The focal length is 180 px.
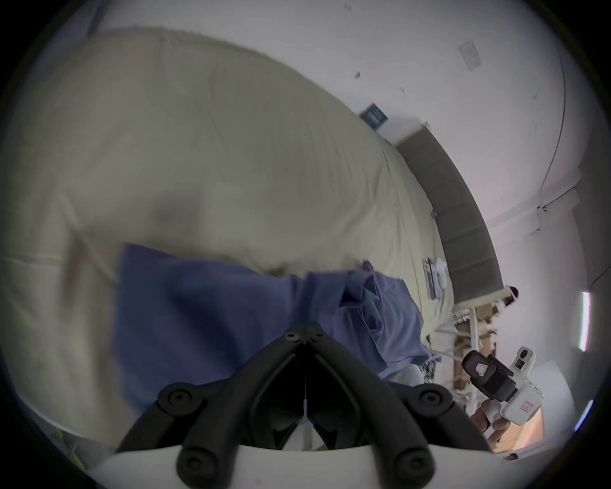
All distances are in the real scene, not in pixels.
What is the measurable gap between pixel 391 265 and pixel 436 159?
928mm

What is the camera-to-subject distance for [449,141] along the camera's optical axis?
3.608ft

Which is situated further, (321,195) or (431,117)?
(431,117)

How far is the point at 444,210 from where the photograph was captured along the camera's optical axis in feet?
2.517

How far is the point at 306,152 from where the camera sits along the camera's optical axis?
0.257 meters

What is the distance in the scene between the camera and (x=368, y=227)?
325 mm

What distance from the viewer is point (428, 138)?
2.776 ft

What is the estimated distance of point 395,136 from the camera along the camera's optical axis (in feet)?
3.430

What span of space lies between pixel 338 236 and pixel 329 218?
0.027m

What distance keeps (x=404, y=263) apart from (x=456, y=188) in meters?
0.736

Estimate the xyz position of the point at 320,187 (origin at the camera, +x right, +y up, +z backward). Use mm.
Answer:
(22, 84, -252)

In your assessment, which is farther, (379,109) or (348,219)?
(379,109)

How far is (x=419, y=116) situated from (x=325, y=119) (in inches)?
45.91

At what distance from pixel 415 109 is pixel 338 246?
53.51 inches

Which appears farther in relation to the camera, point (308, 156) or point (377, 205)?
point (377, 205)

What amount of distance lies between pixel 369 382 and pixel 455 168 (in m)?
1.168

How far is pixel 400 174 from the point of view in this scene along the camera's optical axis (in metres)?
0.715

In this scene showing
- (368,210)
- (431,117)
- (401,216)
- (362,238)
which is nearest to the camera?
(362,238)

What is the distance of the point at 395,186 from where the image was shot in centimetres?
58.9

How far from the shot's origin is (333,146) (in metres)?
0.326

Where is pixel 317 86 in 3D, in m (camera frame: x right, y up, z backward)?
(0.037, 0.504, -0.430)

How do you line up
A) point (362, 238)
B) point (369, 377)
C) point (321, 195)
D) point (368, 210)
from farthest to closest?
point (368, 210) → point (362, 238) → point (321, 195) → point (369, 377)

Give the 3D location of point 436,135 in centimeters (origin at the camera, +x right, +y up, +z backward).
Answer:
(109.8, 92.2, -107.7)
